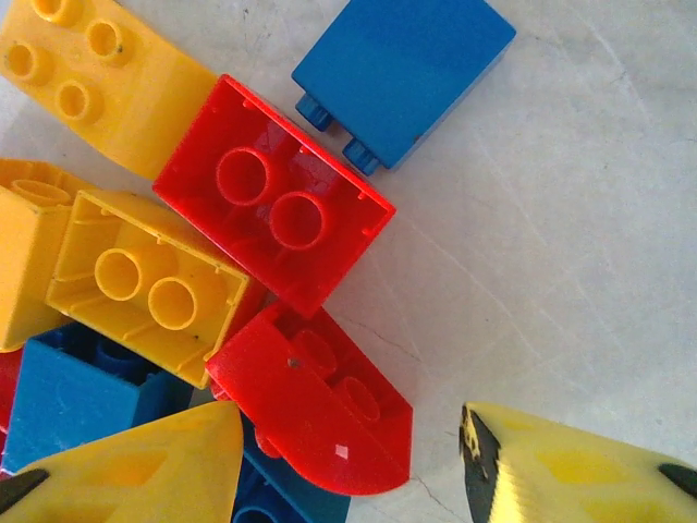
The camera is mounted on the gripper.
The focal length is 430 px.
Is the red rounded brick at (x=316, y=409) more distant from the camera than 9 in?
No
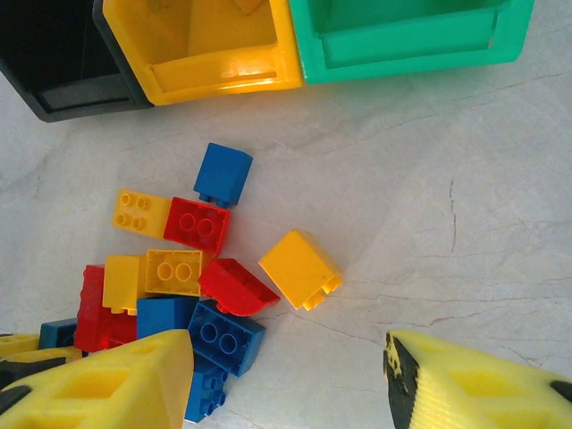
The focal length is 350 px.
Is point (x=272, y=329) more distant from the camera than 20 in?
No
